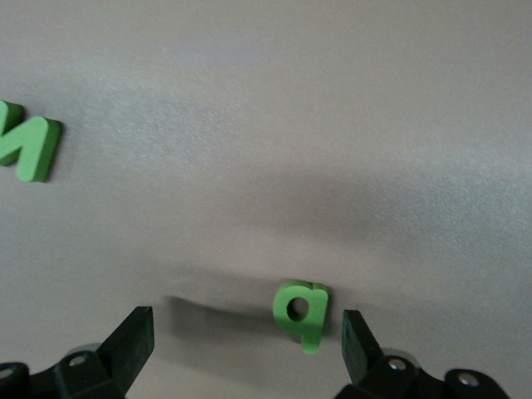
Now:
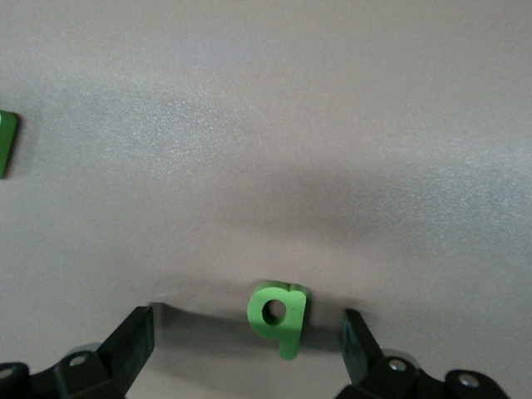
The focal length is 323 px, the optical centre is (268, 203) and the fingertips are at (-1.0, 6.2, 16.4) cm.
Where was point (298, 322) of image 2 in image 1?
[320, 318]
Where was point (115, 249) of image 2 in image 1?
[149, 249]
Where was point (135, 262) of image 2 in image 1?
[167, 261]
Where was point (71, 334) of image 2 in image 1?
[104, 328]
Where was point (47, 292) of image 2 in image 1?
[84, 288]
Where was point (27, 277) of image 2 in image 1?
[65, 273]
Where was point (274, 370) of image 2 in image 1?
[295, 363]
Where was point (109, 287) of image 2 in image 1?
[142, 284]
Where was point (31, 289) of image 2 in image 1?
[68, 285]
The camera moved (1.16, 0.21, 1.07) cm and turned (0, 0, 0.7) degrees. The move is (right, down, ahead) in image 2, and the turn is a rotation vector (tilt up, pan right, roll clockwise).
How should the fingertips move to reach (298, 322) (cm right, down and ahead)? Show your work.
In image 1: (320, 318)
Lens distortion: small
Without the rotation = (320, 318) rotated by (0, 0, -0.7) degrees = (321, 317)
Shift in x = 321 − 298 = 23 px
Pixels from centre = 321 − 268 = 53 px
Depth = (focal length × move right − pixels from centre × move ahead) / shift = (323 × 1.16 − 53 × 1.07) / 23 = (374.68 − 56.71) / 23 = 317.97 / 23 = 13.8 cm
Right of the camera = (x − centre x) × depth / focal length = (298 − 268) × 13.8 / 323 = 1.3 cm
Down from the camera = (y − centre y) × depth / focal length = (322 − 203) × 13.8 / 323 = 5.1 cm
Offset = (right, down, depth) − fingertips = (1.3, 5.1, 13.8) − (-1.0, 6.2, 16.4) = (2.3, -1.1, -2.6) cm
Between the fingers? maybe
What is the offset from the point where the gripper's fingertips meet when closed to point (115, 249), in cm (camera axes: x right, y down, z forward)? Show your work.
In image 1: (149, 249)
Lens distortion: small
Without the rotation = (149, 249) rotated by (0, 0, -0.7) degrees = (150, 250)
Shift in x = 150 − 115 = 35 px
Pixels from centre = 150 − 268 = -118 px
Depth = (focal length × move right − pixels from centre × move ahead) / shift = (323 × 1.16 − (-118) × 1.07) / 35 = (374.68 − (-126.26)) / 35 = 500.94 / 35 = 14.3 cm
Right of the camera = (x − centre x) × depth / focal length = (115 − 268) × 14.3 / 323 = -6.8 cm
Down from the camera = (y − centre y) × depth / focal length = (249 − 203) × 14.3 / 323 = 2.0 cm
Offset = (right, down, depth) − fingertips = (-6.8, 2.0, 14.3) − (-1.0, 6.2, 16.4) = (-5.8, -4.2, -2.1) cm
Between the fingers? no
